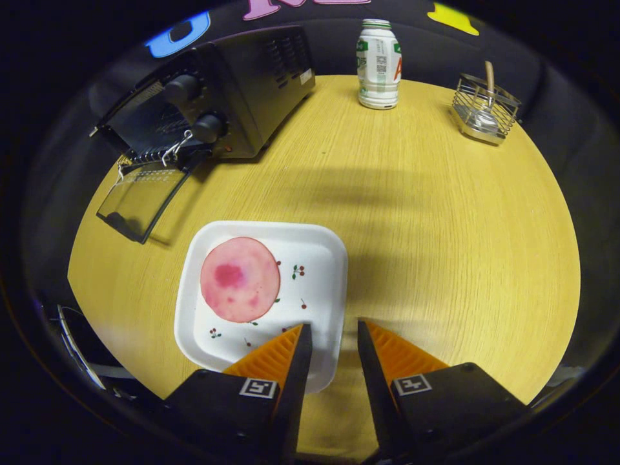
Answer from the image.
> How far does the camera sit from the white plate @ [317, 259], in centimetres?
~18.6 centimetres
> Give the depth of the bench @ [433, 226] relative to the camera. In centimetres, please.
~17.7 centimetres
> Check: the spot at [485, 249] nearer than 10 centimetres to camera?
no
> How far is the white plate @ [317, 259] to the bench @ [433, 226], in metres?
~0.116 metres
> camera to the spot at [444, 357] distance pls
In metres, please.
~0.122 metres
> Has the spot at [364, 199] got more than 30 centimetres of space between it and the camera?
no
